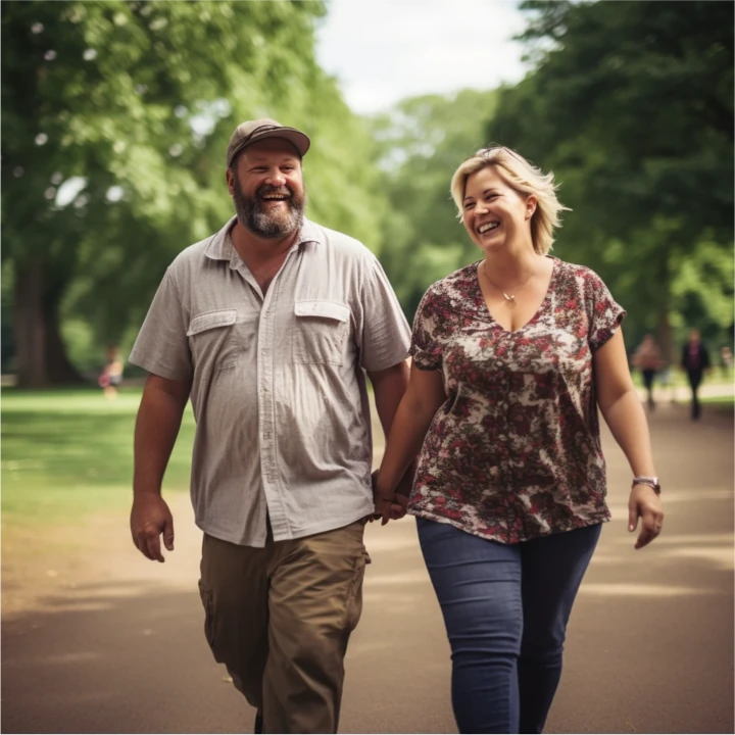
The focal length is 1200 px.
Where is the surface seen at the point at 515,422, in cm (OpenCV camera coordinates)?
(41, 15, 337)

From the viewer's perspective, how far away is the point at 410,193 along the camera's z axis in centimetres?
5612

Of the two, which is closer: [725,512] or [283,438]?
[283,438]

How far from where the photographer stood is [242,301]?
3.71 m

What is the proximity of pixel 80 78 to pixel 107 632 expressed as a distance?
49.9 ft

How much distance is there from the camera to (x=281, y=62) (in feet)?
73.8

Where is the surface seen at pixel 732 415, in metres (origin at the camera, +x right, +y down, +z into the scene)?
(6.84, 0.91, 22.53)

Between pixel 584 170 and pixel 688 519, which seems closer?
pixel 688 519

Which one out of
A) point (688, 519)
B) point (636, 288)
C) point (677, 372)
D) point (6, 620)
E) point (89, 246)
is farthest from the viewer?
point (677, 372)

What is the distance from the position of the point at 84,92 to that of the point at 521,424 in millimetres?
17342

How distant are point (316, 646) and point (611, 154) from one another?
69.5ft

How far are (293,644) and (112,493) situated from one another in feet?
26.6

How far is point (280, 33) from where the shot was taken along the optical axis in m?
22.0

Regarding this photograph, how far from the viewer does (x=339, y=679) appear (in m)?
3.44

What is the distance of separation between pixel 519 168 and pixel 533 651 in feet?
4.70

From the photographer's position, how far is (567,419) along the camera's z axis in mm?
3402

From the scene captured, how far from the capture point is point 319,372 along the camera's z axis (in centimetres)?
366

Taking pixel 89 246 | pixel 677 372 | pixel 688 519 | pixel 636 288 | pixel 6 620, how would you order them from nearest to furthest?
pixel 6 620 < pixel 688 519 < pixel 89 246 < pixel 636 288 < pixel 677 372

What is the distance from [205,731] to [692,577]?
140 inches

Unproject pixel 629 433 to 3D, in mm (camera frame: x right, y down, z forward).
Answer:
(766, 193, 3514)

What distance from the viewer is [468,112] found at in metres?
58.6

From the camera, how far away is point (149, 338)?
3869mm
